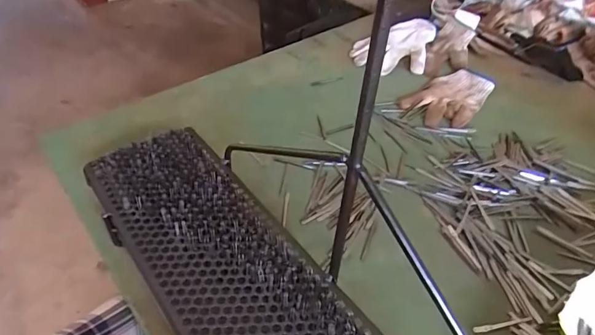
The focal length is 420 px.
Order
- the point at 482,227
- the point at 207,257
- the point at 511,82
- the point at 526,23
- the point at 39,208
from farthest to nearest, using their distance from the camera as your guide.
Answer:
the point at 39,208 → the point at 526,23 → the point at 511,82 → the point at 482,227 → the point at 207,257

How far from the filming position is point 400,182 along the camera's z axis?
2.009 ft

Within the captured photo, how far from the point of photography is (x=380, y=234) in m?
0.537

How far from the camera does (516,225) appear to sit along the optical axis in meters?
0.557

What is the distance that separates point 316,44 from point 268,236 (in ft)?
2.019

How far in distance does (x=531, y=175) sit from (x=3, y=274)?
4.427 ft

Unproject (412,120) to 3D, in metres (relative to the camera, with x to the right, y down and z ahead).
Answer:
(0.197, -0.081, 0.723)

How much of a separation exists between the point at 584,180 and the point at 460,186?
0.194 metres

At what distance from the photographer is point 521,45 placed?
0.903m

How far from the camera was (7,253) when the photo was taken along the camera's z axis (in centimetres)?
126.1

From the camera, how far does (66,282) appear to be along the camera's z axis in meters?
1.169

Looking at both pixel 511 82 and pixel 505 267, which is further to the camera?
pixel 511 82

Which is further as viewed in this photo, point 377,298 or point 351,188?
point 377,298

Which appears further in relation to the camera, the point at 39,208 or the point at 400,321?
the point at 39,208

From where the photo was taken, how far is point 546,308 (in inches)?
18.39

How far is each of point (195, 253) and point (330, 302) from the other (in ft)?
0.482

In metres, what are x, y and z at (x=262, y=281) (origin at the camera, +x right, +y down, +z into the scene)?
(-0.034, 0.111, 0.408)

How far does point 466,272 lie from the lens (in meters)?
0.505

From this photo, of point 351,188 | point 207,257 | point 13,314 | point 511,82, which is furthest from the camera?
point 13,314

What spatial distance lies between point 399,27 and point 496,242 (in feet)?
1.688

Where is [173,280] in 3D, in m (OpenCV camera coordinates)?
(-0.120, 0.109, 0.408)

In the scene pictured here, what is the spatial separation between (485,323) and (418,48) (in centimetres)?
56.2

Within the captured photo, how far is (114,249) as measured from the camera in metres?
0.517
